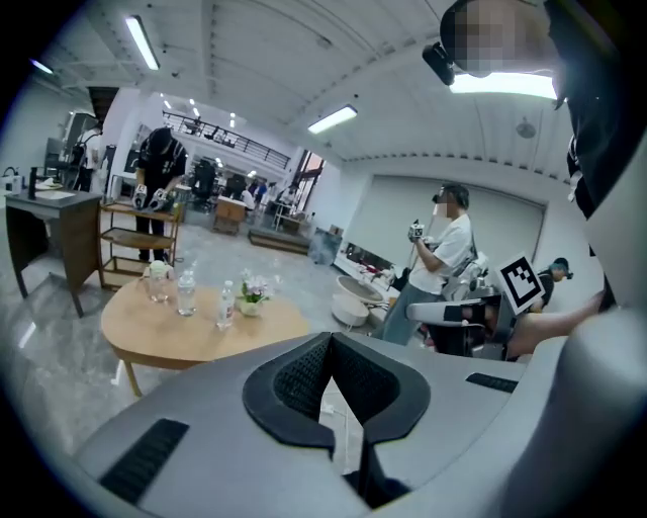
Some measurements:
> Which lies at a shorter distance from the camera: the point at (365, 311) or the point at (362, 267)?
the point at (365, 311)
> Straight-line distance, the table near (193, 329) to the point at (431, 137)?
approx. 3.26 meters
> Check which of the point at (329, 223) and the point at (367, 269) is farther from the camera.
the point at (329, 223)
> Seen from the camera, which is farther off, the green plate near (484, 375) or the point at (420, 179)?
There isn't a green plate in this view.
